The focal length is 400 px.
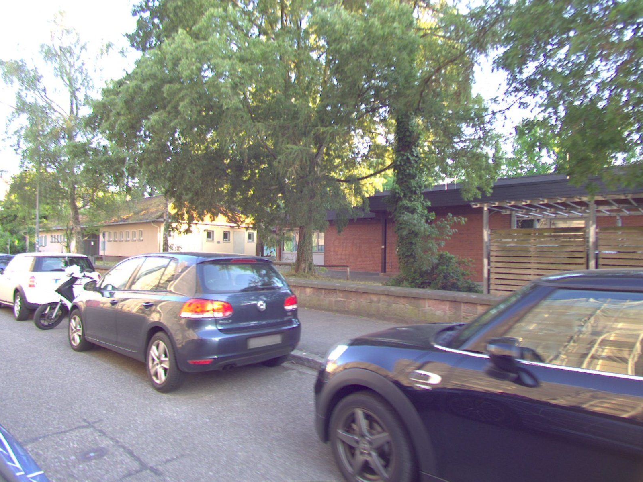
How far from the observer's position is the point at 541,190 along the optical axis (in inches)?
581

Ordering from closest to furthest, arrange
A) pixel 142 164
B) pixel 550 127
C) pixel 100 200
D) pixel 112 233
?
pixel 550 127 < pixel 142 164 < pixel 100 200 < pixel 112 233

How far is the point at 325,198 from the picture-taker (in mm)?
10332

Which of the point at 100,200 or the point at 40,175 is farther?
the point at 100,200

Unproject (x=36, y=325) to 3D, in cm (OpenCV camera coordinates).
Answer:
(-517, 150, 728)

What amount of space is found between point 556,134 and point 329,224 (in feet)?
19.9

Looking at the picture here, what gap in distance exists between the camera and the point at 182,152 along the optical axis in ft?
33.5

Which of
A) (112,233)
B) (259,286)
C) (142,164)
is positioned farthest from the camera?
(112,233)

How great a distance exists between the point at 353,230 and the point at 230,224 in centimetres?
1275

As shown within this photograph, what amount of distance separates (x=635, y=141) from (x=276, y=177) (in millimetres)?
10949

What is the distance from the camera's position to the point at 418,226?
10.8m

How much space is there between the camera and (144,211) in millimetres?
34013

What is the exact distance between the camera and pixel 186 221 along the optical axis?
15.9m

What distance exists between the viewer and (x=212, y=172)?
38.5ft

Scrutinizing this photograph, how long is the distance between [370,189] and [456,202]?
5451mm

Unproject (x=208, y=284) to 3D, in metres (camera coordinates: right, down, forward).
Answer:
(-1.19, 0.45, 4.22)

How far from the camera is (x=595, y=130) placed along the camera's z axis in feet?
19.5

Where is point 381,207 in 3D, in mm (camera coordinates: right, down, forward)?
(2882, -1559, 19307)

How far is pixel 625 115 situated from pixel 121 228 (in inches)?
1405

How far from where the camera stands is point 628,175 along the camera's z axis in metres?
6.24

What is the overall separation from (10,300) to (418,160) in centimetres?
1095

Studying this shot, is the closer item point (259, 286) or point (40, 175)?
point (259, 286)

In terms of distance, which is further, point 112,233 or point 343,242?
point 112,233
